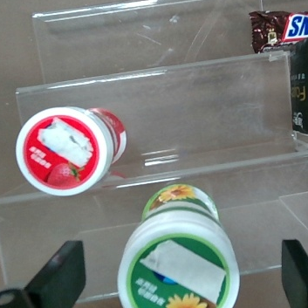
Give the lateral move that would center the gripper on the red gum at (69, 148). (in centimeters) left by 7.2
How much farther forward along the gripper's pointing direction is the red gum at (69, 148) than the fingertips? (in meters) 0.051
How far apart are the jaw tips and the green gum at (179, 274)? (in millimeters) 14
